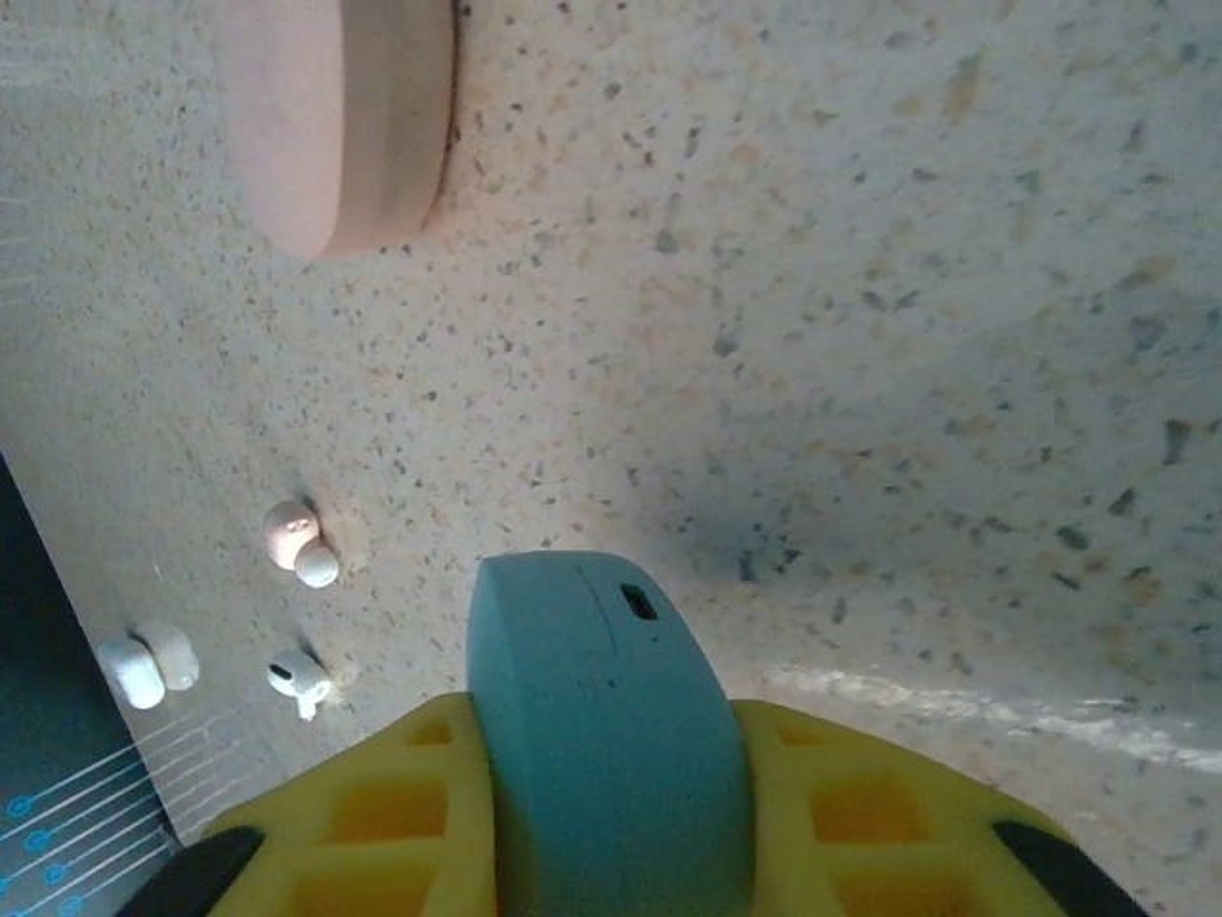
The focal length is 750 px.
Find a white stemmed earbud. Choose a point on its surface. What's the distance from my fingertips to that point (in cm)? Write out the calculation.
Where the fingertips would meet: pixel (624, 744), depth ≈ 9.3 cm
White stemmed earbud: pixel (294, 673), depth ≈ 26.2 cm
Forward = object depth - fingertip depth = 26.2 - 9.3 = 16.9 cm
Right of the fingertips ≈ -11.4 cm
Down from the fingertips ≈ 3.8 cm
Straight-line distance = √(forward² + right² + down²) = √(16.9² + (-11.4)² + 3.8²) = 20.7 cm
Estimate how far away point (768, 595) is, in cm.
12.0
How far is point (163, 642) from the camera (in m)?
0.440
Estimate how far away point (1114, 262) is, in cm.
7.5
